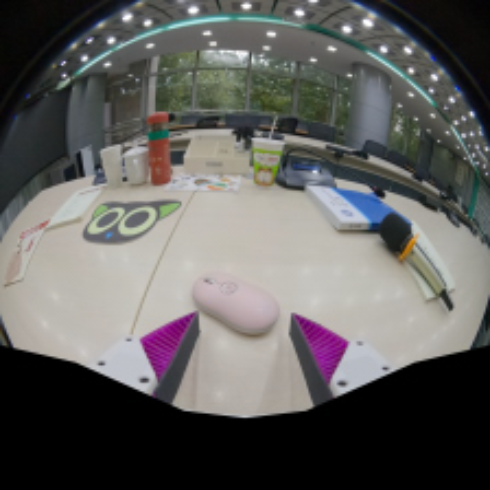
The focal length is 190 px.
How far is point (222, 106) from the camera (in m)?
3.949
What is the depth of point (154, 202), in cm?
41.9
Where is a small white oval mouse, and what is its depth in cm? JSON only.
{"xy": [243, 307], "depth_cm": 19.2}
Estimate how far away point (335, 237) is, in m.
0.356
